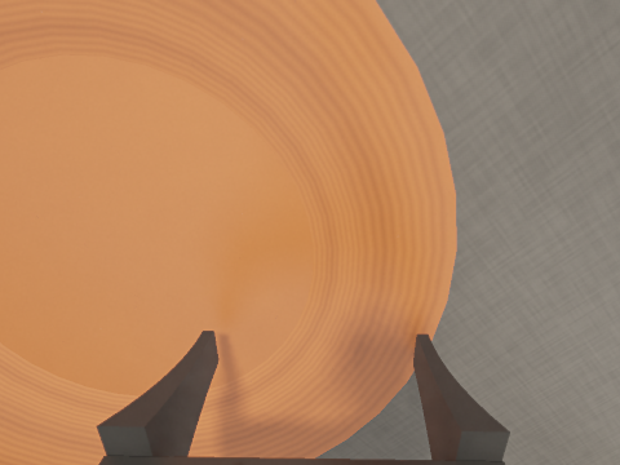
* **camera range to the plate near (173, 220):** 6 inches
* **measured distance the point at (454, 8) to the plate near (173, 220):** 5 inches
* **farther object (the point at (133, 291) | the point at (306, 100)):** The point at (133, 291)
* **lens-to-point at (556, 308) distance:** 6 inches
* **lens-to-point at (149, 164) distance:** 5 inches
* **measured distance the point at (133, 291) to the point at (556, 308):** 7 inches
